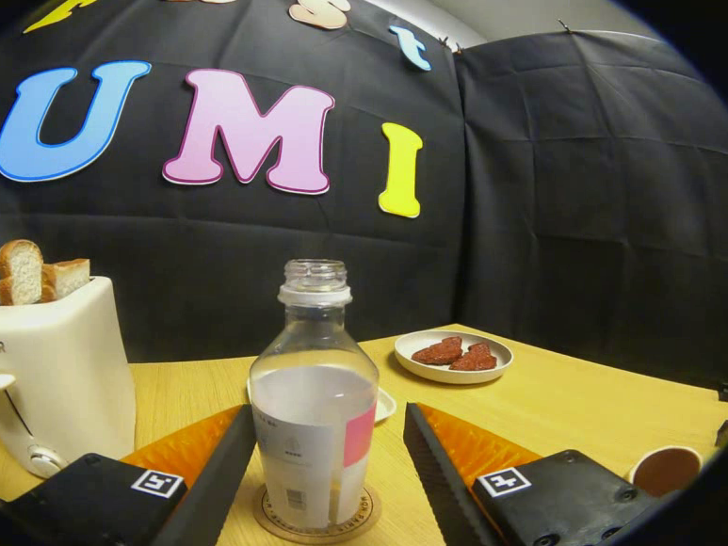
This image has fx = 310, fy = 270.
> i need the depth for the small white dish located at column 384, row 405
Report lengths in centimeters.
32.9 cm
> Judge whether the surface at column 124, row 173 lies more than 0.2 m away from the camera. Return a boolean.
True
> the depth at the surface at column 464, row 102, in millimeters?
1133 mm
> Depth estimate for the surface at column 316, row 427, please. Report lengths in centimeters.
10.7 cm
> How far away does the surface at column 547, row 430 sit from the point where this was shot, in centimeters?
26.9 cm
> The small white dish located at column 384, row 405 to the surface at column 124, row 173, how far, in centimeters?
54.4 cm
